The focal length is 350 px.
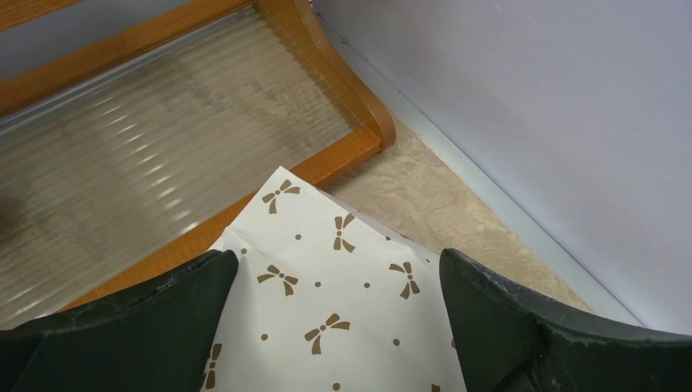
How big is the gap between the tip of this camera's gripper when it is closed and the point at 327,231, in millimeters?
13

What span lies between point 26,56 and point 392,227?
304 millimetres

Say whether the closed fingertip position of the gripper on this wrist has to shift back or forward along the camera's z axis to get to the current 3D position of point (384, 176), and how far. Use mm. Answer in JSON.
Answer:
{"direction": "forward", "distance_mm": 106}

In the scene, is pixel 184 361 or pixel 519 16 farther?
pixel 519 16

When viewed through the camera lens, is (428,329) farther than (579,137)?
No

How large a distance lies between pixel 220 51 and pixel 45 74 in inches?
4.91

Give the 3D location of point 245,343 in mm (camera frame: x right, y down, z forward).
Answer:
(-38, 52, 126)

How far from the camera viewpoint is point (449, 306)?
13.3 centimetres

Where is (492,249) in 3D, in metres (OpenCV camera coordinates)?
(0.096, 0.034, 0.239)

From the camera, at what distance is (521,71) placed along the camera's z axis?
19.8cm

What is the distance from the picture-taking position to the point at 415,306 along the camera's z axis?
0.139m

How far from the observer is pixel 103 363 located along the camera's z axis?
0.072 meters

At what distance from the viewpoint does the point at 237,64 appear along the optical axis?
28.0 centimetres

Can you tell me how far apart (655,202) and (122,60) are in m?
0.362

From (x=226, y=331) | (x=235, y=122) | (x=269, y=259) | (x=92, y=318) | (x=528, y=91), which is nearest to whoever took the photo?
(x=92, y=318)

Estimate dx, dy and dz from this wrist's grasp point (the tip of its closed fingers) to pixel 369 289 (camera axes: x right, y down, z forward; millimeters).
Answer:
(15, 13, -6)

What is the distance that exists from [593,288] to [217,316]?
0.250 m

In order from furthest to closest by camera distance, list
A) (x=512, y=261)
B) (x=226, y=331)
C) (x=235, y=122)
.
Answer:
(x=235, y=122) → (x=512, y=261) → (x=226, y=331)

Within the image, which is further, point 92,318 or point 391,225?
point 391,225

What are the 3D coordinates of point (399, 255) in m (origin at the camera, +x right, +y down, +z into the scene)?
(0.021, 0.024, 0.151)

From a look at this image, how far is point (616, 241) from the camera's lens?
0.219 m

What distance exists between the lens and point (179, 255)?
203 millimetres

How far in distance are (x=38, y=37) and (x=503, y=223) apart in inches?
14.87

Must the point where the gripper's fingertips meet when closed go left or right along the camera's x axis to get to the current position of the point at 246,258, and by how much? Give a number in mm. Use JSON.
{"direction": "left", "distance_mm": 37}

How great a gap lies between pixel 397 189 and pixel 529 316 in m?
0.177

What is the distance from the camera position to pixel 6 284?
21.5cm

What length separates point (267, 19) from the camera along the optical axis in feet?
0.953
